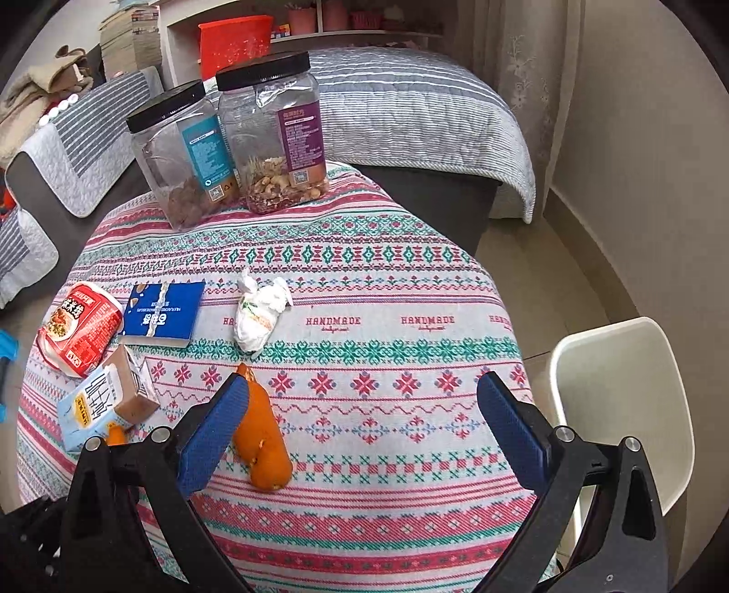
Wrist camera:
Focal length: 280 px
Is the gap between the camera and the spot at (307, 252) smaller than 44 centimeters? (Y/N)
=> Y
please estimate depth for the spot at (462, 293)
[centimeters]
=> 22.3 centimeters
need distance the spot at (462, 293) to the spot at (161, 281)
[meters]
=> 0.287 meters
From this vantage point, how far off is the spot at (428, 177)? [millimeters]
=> 365 millimeters
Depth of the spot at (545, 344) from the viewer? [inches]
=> 18.8 inches
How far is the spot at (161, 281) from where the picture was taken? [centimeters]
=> 23.0 centimeters
